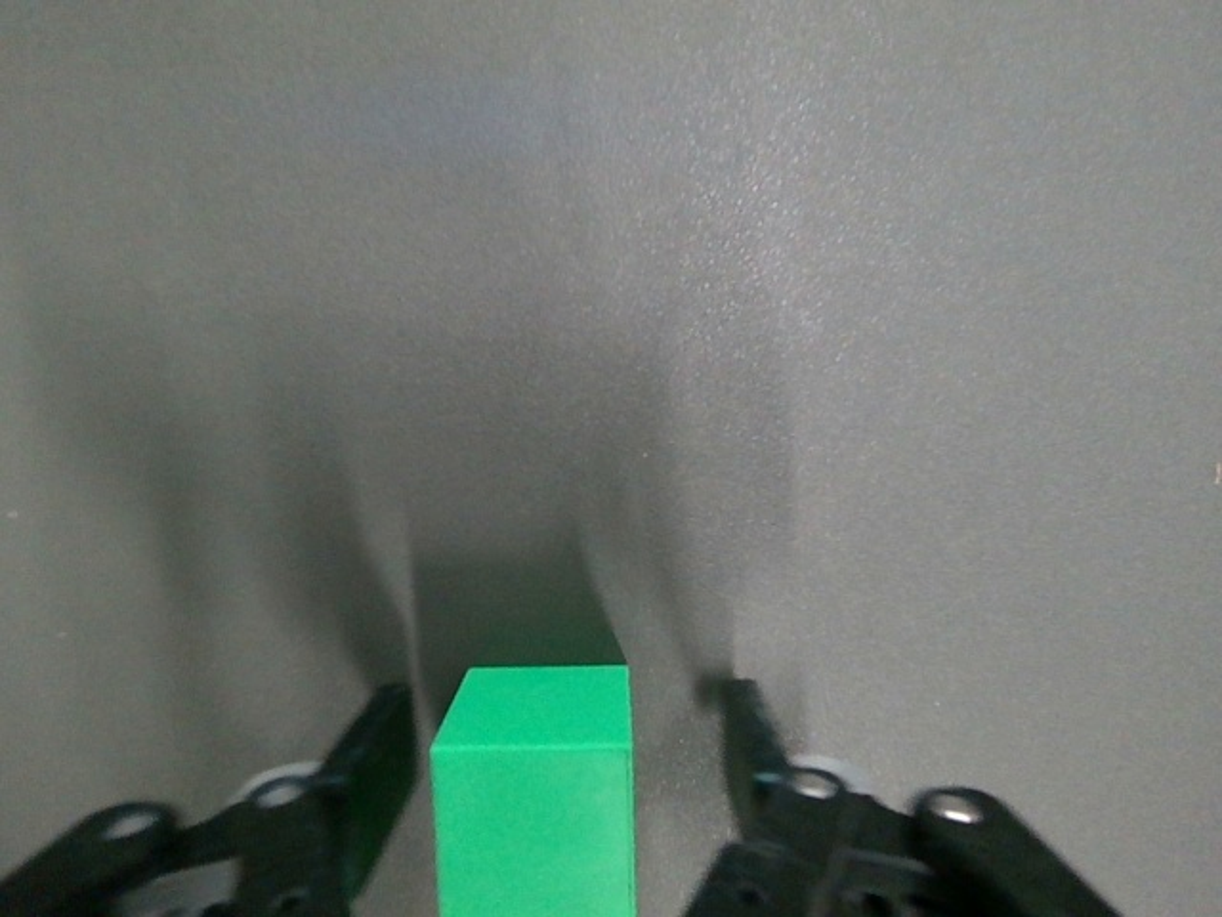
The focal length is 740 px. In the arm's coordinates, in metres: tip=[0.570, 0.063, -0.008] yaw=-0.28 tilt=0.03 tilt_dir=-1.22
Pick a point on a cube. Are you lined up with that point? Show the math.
Cube: pixel (537, 803)
Where the gripper would land: (570, 746)
Offset right in the image: about -0.003 m
Offset up in the image: about 0.012 m (measured parallel to the ground, though from here the point appears below the landing spot)
Image right, in the arm's axes = (cos(yaw), sin(yaw)) = (cos(-0.28), sin(-0.28)) = (0.961, -0.276)
Image up, in the arm's axes = (-sin(yaw), cos(yaw)) = (0.276, 0.961)
Move = offset right * image right + offset up * image up = -0.003 * (0.961, -0.276) + 0.012 * (0.276, 0.961) = (0.000, 0.012) m
New position = tip + move = (0.570, 0.063) + (0.000, 0.012) = (0.570, 0.075) m
Length of the move = sqrt(0.000^2 + 0.012^2) = 0.012 m
Lined up (within 0.02 m)? 0.012 < 0.02, so yes
